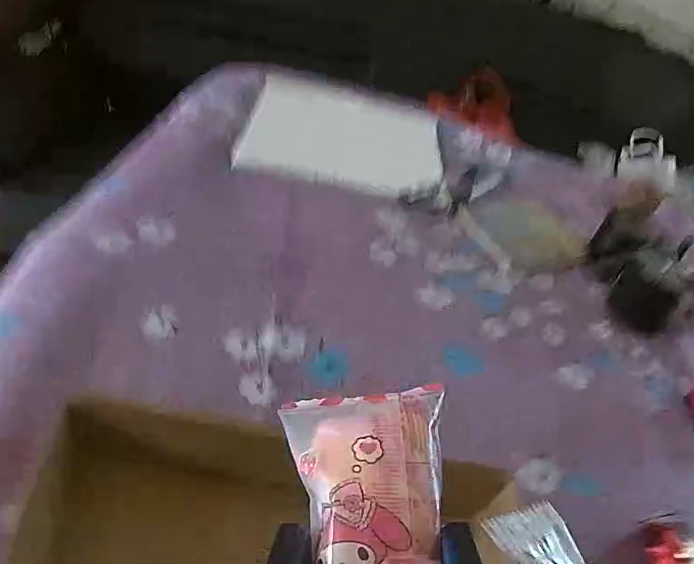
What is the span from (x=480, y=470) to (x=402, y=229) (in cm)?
23.2

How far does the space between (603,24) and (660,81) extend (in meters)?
0.22

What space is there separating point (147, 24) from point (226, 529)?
1.33 meters

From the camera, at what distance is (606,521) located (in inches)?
10.26

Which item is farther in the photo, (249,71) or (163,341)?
(249,71)

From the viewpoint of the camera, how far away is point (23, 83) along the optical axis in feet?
3.40

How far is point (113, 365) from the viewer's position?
25.6cm

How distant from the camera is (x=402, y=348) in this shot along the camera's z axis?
0.32m

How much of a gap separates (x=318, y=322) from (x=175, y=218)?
125mm

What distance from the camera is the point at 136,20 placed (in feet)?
3.97

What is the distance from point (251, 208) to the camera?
1.278 ft

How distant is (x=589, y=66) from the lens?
1307 mm

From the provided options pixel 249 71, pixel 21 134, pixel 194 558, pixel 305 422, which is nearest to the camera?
pixel 305 422

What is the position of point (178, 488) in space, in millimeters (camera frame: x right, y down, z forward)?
(-72, 84, 215)

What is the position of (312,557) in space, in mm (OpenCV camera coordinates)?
(-8, 58, 109)

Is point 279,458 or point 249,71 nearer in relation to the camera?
point 279,458

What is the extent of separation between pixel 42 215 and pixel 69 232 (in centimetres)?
76.1

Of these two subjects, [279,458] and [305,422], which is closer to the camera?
[305,422]

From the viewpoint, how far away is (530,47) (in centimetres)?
129.4

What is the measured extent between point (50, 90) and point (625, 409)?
1.25m

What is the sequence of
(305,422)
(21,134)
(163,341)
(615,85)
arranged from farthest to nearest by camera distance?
(615,85) → (21,134) → (163,341) → (305,422)

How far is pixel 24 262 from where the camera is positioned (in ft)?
0.96

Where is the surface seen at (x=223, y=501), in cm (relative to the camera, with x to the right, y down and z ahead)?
(-5.3, 8.9, 21.5)
